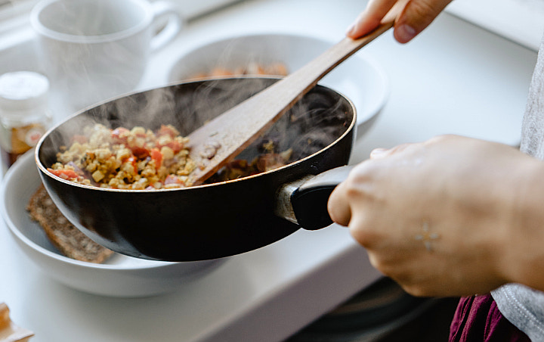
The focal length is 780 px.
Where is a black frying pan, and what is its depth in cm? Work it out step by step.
Pixel: (208, 203)
Edge pixels: (54, 200), (350, 148)
Size in pixels = √((350 - 54)² + (200 - 148)²) = 301 px
Real size ≈ 19.6 cm
Depth = focal length × real size / size in pixels = 780 × 19.6 / 301 = 50.8 cm
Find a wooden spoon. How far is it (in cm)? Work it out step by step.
Pixel: (267, 107)
Edge pixels: (190, 177), (403, 6)
Size in pixels = √((403 - 190)² + (177 - 6)²) = 273 px
Real size ≈ 20.8 cm
Depth = focal length × real size / size in pixels = 780 × 20.8 / 273 = 59.4 cm
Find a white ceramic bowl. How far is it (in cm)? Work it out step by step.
Pixel: (295, 56)
Edge pixels: (184, 54), (388, 86)
Size in pixels = √((388 - 184)² + (86 - 54)²) = 206 px
Real size ≈ 21.2 cm
Depth = focal length × real size / size in pixels = 780 × 21.2 / 206 = 80.3 cm
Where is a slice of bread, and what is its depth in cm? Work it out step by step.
Pixel: (64, 230)
Edge pixels: (30, 198), (100, 262)
Size in pixels = √((100 - 30)² + (262 - 198)²) = 95 px
Real size ≈ 7.4 cm
Depth = focal length × real size / size in pixels = 780 × 7.4 / 95 = 60.8 cm
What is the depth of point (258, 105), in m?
0.60
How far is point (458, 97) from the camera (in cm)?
80.6
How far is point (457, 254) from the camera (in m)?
0.41
